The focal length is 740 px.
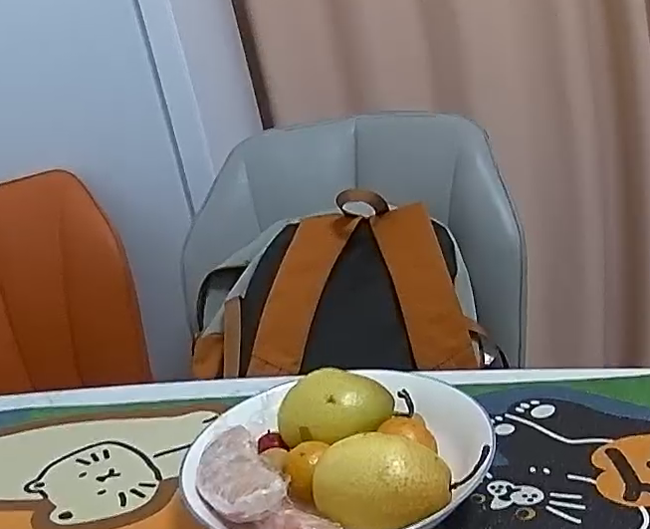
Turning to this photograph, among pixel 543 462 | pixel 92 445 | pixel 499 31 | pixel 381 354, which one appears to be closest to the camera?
pixel 543 462

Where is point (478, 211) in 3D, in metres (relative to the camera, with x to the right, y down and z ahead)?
(0.191, -0.070, 0.915)

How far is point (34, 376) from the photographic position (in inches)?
48.45

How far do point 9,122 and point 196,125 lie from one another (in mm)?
352

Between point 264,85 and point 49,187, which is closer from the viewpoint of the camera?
point 49,187

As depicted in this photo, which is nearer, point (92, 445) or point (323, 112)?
point (92, 445)

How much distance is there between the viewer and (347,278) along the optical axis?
904 millimetres

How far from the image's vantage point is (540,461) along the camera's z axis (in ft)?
1.602

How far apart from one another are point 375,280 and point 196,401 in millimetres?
317

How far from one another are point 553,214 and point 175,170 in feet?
2.810

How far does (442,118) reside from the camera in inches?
39.04

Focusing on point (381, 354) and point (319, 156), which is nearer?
point (381, 354)

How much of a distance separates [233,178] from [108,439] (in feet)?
1.738

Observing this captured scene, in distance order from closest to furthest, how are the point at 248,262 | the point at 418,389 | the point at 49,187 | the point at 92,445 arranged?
the point at 418,389, the point at 92,445, the point at 248,262, the point at 49,187

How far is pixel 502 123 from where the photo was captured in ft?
5.203

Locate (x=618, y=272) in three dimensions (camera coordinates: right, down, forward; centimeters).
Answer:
(69.2, -0.8, 166.1)

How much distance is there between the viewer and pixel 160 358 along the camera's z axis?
1303mm

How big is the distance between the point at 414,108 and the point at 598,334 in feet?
2.219

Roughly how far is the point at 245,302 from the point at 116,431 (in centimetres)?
33.4

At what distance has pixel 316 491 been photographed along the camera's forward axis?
42.8 centimetres

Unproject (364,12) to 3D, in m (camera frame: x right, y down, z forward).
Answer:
(0.100, -0.558, 1.576)

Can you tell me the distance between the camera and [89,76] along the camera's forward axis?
47.77 inches

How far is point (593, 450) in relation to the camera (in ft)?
1.613
